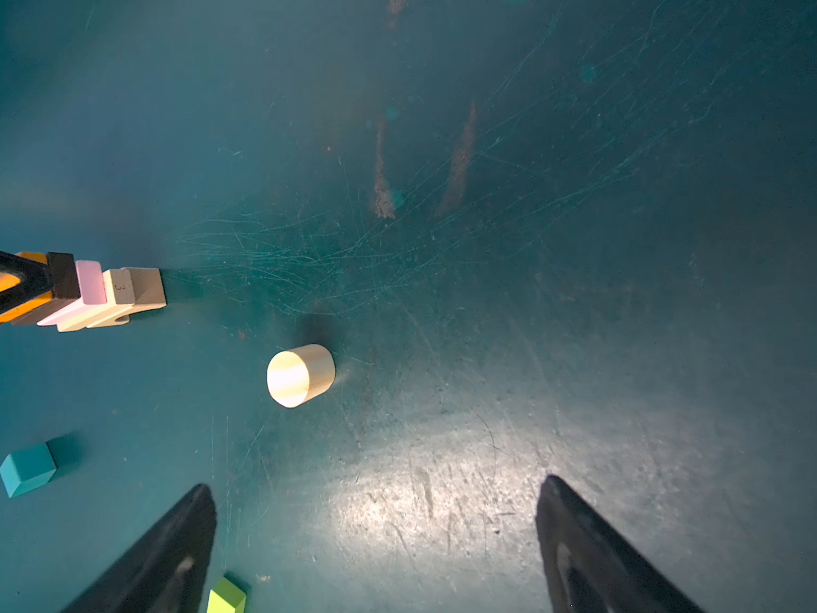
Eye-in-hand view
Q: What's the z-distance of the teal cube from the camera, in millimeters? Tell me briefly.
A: 347 millimetres from the camera.
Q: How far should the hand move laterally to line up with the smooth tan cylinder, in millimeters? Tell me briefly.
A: I'd say 35 millimetres to the left.
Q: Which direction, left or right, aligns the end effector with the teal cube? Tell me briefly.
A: Easy: left.
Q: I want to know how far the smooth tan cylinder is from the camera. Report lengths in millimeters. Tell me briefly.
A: 204 millimetres, roughly.
